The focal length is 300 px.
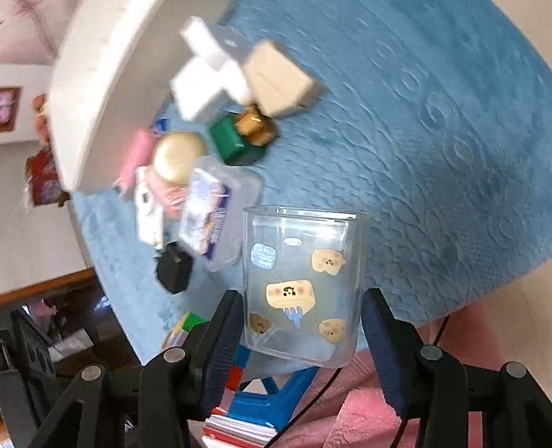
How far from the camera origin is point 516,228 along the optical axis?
0.478ft

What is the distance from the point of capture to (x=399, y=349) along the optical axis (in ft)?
0.26

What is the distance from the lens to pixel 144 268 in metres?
0.38

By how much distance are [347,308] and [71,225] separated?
261.7cm

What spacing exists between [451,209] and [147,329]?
0.44 m

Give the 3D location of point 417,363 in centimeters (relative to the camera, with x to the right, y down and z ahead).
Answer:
(4.0, 4.1, 7.2)

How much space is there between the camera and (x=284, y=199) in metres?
0.24

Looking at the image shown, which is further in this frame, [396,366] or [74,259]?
[74,259]

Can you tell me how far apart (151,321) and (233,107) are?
1.075 feet

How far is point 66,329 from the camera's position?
8.129 ft

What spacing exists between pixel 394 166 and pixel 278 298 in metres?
0.12

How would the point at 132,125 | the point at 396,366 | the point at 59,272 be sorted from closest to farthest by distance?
the point at 396,366
the point at 132,125
the point at 59,272

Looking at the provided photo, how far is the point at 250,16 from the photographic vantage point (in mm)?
231

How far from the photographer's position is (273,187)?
246 millimetres

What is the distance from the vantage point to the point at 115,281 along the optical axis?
0.46m

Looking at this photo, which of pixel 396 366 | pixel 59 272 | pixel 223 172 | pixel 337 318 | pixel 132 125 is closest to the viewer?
pixel 396 366

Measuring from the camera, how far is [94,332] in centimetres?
249.1

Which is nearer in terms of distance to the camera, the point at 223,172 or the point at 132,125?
the point at 223,172

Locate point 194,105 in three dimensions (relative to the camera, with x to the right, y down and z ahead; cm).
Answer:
(-7.4, -10.5, 24.4)

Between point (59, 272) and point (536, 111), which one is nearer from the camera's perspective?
point (536, 111)

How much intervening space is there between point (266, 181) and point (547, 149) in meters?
0.22

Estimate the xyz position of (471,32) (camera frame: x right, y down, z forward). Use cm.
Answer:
(12.8, -13.1, 13.7)

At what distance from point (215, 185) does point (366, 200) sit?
119mm
